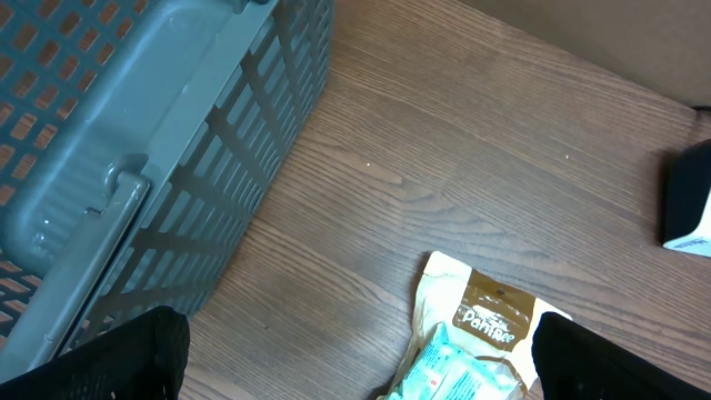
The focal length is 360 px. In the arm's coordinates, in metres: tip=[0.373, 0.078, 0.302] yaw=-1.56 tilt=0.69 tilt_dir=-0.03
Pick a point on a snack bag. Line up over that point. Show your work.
Snack bag: at (468, 361)
Going straight down, the gripper lands at: (345, 295)
Error right in the picture ≈ 0.111 m
Error up in the picture ≈ -0.055 m
Picture right, in the arm's axes = (cos(yaw), sin(yaw)) = (cos(-1.56), sin(-1.56)) = (0.011, -1.000)
Picture up, in the arm's axes = (-sin(yaw), cos(yaw)) = (1.000, 0.011)
Move = error right × picture right + error up × picture up = 0.111 × (0.011, -1.000) + (-0.055) × (1.000, 0.011) = (-0.054, -0.112) m
Target = tip + move = (0.373, 0.078) + (-0.054, -0.112) = (0.319, -0.034) m
Length of the move = √((-0.054)² + (-0.112)²) = 0.124 m
Lined up already (within 0.02 m)? 0.124 ≥ 0.02, so no
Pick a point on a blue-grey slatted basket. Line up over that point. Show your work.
Blue-grey slatted basket: at (161, 90)
Going straight down, the gripper lands at: (345, 295)
Error right in the picture ≈ -0.221 m
Error up in the picture ≈ 0.229 m
Picture right, in the arm's axes = (cos(yaw), sin(yaw)) = (cos(-1.56), sin(-1.56)) = (0.011, -1.000)
Picture up, in the arm's axes = (-sin(yaw), cos(yaw)) = (1.000, 0.011)
Move = error right × picture right + error up × picture up = -0.221 × (0.011, -1.000) + 0.229 × (1.000, 0.011) = (0.227, 0.224) m
Target = tip + move = (0.373, 0.078) + (0.227, 0.224) = (0.600, 0.302) m
Length of the move = √(0.227² + 0.224²) = 0.319 m
Lined up already (within 0.02 m)? 0.319 ≥ 0.02, so no
